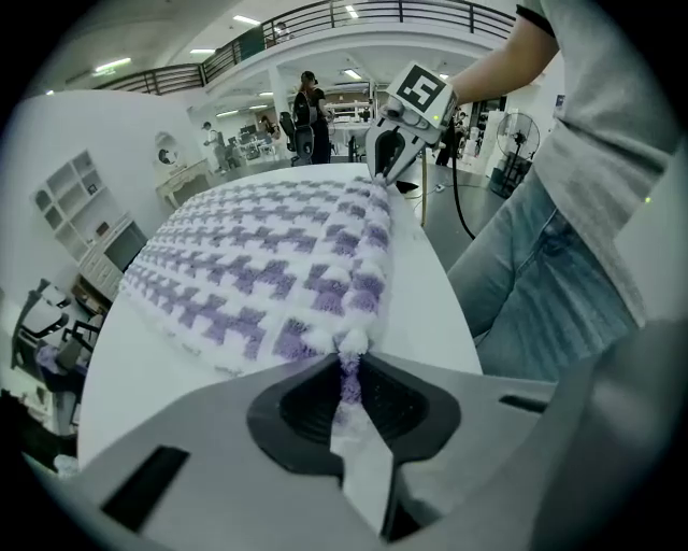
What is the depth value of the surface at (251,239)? 0.195 metres
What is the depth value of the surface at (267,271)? 0.159 metres
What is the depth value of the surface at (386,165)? 0.256 metres
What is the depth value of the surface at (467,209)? 2.206 metres
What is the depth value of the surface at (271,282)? 0.153 metres
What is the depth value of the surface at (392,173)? 0.238 metres
